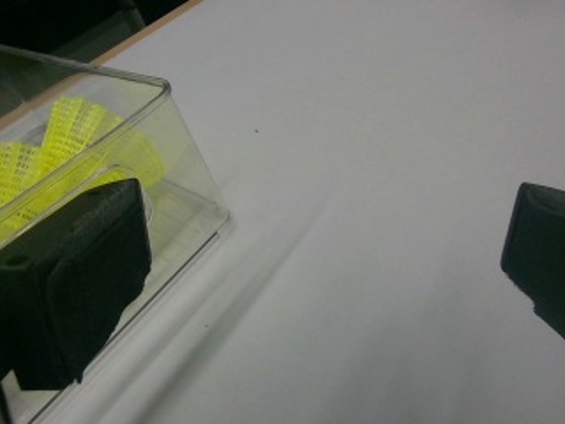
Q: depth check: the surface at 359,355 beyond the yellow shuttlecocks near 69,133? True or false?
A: False
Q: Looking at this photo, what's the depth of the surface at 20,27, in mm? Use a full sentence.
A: From the lens, the surface at 20,27 is about 1485 millimeters away.
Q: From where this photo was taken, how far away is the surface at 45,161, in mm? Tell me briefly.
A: The surface at 45,161 sits 175 millimeters from the camera.
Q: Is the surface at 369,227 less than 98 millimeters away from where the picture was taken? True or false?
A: False
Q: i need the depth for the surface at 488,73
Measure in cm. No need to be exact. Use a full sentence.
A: From the lens, the surface at 488,73 is about 24 centimeters away.
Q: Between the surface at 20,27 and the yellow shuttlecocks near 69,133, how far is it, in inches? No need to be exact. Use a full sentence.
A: A straight line from the yellow shuttlecocks near 69,133 to the surface at 20,27 would be 67 inches long.
